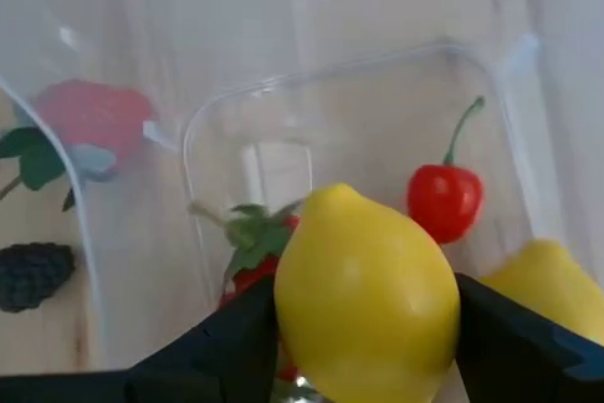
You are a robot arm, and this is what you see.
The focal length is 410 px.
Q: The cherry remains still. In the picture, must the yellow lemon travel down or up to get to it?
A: Up
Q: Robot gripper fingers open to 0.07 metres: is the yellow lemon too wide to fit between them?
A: No
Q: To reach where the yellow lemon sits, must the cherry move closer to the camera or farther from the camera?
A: Closer
